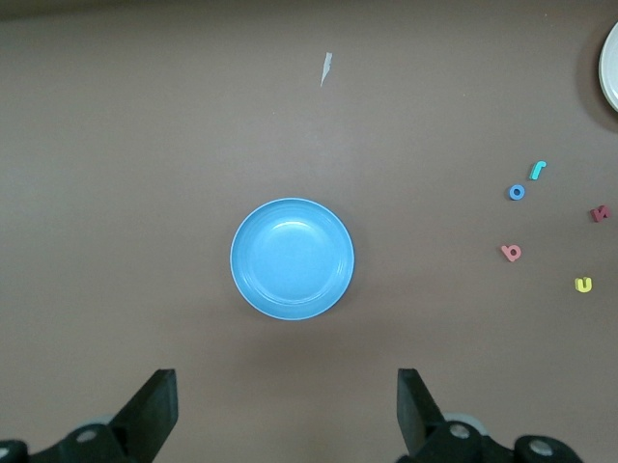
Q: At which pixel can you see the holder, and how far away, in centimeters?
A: Can't see any holder
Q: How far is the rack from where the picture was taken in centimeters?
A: Not found
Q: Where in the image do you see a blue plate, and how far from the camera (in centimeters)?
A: (292, 259), 61.6 centimeters
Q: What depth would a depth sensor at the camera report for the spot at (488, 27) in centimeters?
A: 59.9 centimeters
